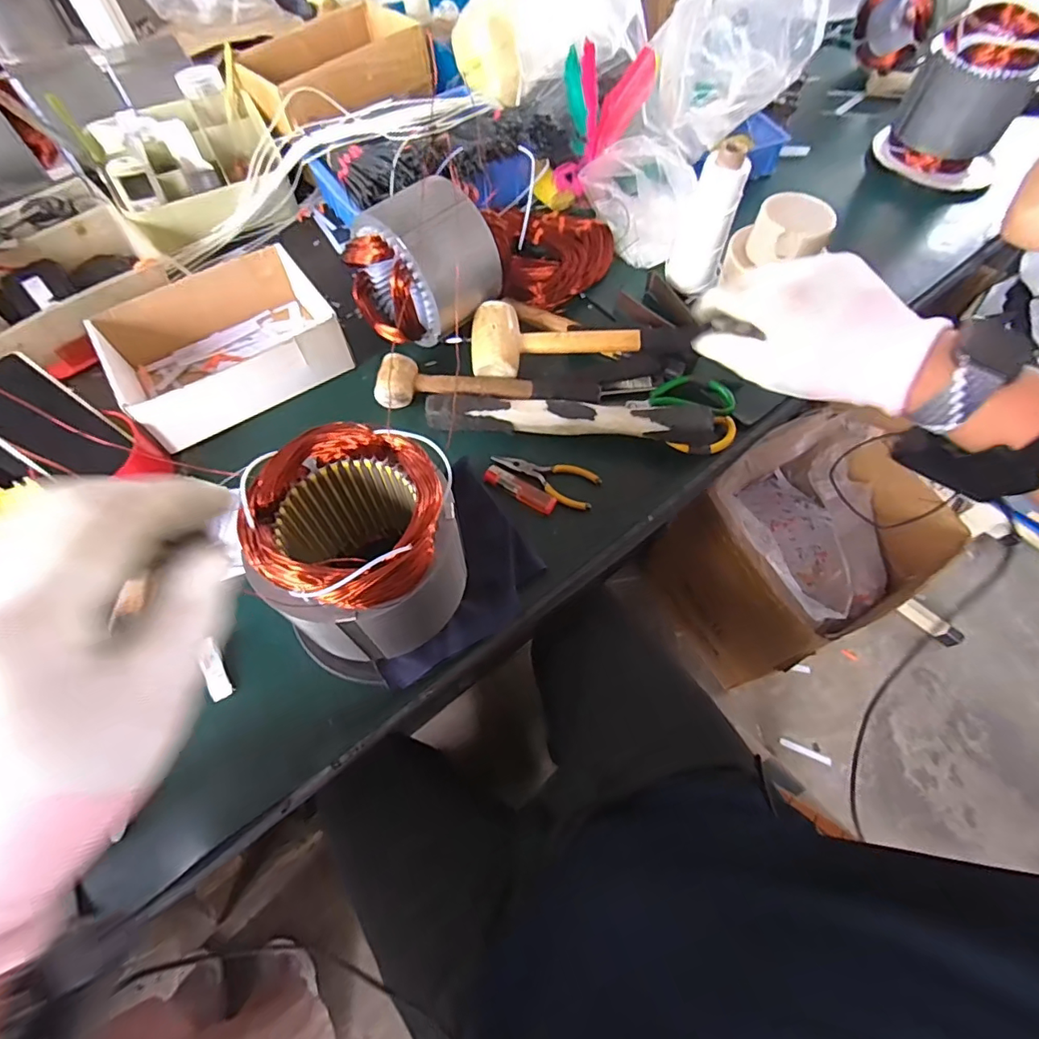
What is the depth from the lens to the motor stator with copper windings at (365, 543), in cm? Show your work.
Edge pixels: (353, 422), (353, 663)
True size across the line of sight: about 20.3 cm
Size in pixels = 663 - 422 = 241 px
Focal length: about 520 px
Distance from the camera = focal length * true size / size in pixels = 520 * 20.3 / 241 = 43.8 cm
